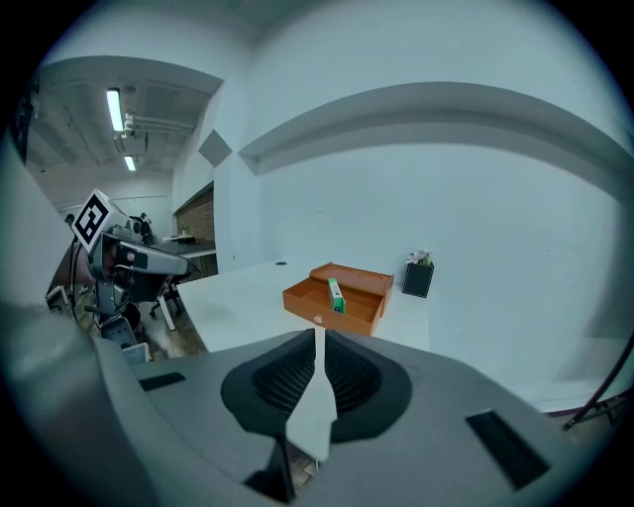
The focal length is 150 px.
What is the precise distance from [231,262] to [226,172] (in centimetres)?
70.2

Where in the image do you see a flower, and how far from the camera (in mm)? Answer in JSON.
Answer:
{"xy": [419, 277], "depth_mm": 487}

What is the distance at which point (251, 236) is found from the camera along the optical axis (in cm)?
111.5

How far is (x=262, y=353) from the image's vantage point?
6.4 centimetres

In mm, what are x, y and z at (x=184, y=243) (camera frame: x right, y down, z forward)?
(-1978, -166, 1770)

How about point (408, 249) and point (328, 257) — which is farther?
point (328, 257)

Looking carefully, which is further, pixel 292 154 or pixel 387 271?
pixel 292 154

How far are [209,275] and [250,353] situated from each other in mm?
2954

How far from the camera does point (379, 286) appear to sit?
0.412m

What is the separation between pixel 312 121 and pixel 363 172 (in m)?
0.385

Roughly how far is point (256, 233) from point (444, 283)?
123.5 cm

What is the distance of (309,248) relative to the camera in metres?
0.855

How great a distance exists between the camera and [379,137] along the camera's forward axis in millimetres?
531

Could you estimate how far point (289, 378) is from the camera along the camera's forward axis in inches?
2.73

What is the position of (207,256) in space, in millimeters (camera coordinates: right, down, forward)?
(-1868, 44, 2174)

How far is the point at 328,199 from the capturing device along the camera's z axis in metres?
0.733

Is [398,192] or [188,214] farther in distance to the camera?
[188,214]

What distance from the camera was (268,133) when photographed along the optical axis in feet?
2.298
